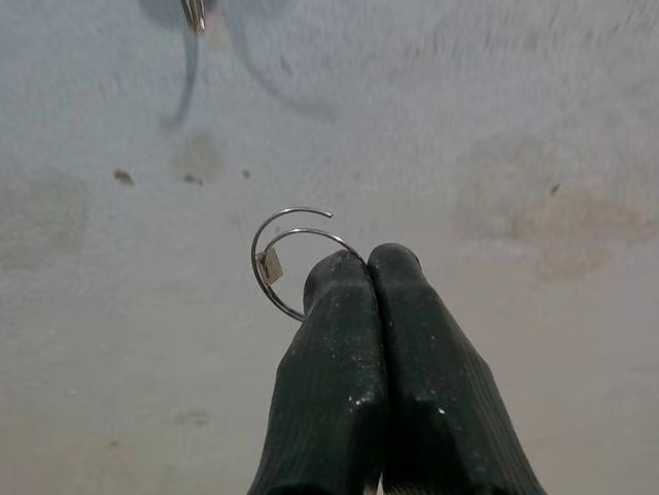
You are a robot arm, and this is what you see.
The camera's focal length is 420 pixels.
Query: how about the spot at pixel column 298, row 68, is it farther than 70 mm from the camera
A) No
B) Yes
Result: B) Yes
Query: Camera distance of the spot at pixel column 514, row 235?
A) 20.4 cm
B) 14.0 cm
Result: A) 20.4 cm
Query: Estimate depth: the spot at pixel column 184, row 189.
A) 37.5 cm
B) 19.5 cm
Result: B) 19.5 cm
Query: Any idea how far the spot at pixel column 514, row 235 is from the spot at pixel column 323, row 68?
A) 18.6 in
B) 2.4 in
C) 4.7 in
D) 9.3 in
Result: C) 4.7 in
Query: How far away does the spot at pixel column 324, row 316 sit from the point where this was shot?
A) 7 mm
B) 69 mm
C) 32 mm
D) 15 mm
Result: B) 69 mm
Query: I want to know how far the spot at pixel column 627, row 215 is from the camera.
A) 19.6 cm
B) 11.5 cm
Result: A) 19.6 cm
